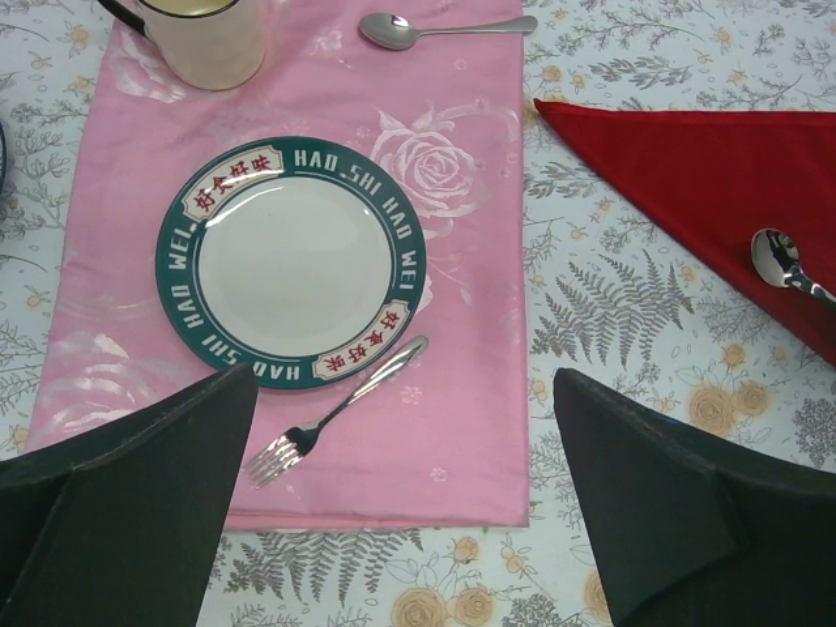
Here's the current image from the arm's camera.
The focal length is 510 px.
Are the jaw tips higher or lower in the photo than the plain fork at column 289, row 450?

In the photo, the jaw tips appear higher than the plain fork at column 289, row 450.

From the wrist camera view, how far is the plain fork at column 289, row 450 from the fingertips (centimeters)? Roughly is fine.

Something like 25 cm.

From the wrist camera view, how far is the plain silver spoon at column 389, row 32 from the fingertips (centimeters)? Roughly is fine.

Something like 40 cm.

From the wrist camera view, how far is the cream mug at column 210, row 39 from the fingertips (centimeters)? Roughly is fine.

Something like 35 cm.

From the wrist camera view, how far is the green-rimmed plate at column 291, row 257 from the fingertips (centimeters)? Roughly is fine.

Something like 27 cm.

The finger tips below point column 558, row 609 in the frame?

No.

